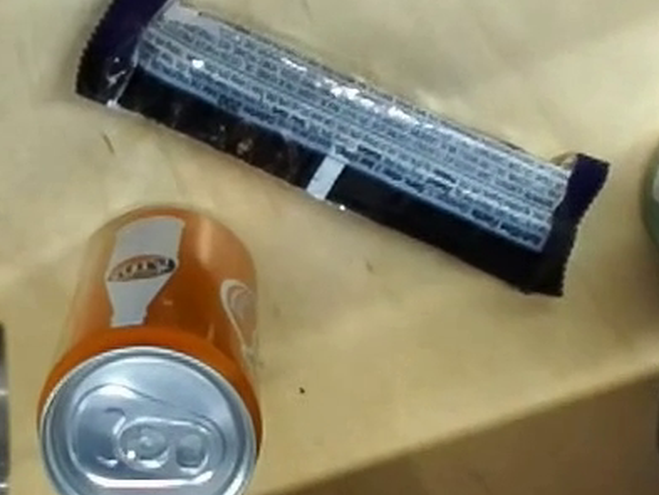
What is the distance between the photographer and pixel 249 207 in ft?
1.267

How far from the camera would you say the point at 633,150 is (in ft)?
1.287

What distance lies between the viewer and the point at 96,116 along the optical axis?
373mm

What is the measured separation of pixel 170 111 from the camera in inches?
14.04

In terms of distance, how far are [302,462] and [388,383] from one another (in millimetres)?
40

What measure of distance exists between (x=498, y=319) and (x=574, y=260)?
0.095ft

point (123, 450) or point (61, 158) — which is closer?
point (123, 450)

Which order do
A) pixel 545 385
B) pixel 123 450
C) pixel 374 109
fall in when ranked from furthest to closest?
pixel 545 385, pixel 374 109, pixel 123 450

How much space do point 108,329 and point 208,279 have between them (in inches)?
1.81

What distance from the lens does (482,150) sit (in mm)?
369

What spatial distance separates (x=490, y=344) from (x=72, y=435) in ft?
0.524

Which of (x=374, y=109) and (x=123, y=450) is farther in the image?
(x=374, y=109)

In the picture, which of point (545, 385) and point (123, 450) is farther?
point (545, 385)

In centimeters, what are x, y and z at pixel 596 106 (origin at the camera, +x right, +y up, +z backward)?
(7.7, 4.2, -38.6)

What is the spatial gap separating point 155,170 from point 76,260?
0.040m

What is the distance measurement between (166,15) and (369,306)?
0.114 metres

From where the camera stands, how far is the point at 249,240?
389mm

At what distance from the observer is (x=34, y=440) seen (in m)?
0.401

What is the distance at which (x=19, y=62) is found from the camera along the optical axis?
0.366m

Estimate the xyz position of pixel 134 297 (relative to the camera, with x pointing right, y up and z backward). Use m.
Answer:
(-0.050, -0.013, -0.312)

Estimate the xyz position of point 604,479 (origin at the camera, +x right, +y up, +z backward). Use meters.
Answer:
(0.087, -0.076, -0.425)

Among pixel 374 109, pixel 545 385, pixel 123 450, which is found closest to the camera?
pixel 123 450

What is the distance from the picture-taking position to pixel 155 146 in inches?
14.85
